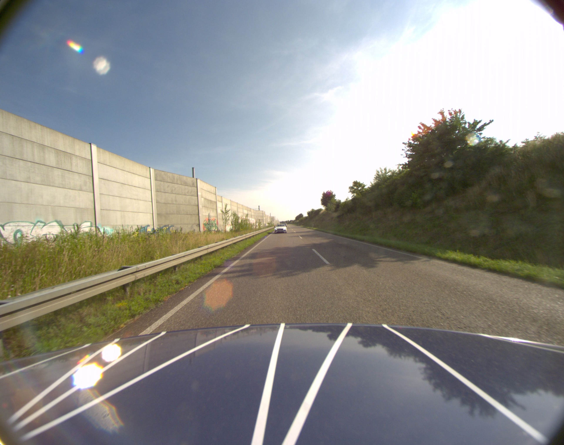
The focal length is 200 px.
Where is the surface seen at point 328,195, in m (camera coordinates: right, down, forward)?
(15.40, -9.98, 67.03)

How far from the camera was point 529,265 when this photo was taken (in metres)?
6.22

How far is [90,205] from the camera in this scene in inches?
470

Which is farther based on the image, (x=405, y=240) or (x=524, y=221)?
(x=405, y=240)

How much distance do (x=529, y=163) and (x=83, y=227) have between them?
83.4ft

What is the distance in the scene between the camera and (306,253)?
10715mm

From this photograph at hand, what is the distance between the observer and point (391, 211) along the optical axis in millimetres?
22114

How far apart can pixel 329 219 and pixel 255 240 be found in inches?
1366

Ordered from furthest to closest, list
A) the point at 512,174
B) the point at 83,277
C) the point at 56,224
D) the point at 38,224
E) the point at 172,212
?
the point at 172,212
the point at 512,174
the point at 56,224
the point at 38,224
the point at 83,277

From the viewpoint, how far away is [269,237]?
74.1 feet

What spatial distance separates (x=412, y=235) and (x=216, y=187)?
23.1 m

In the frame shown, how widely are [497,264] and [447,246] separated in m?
2.98

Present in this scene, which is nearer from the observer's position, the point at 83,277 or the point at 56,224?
the point at 83,277

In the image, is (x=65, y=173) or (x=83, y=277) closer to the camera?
(x=83, y=277)

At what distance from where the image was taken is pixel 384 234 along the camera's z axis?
56.8 ft

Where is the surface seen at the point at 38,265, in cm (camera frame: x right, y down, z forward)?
(-610, 102, 493)

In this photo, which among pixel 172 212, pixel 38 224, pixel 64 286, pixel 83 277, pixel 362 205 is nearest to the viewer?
pixel 64 286

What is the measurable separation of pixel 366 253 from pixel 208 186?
67.2 ft

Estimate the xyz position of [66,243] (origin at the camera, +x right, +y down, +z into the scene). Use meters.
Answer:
(-7.21, 0.63, 6.59)

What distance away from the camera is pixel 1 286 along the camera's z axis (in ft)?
14.4

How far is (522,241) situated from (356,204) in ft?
94.1

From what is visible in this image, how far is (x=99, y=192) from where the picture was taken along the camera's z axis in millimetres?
12564

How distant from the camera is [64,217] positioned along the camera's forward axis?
10557 millimetres
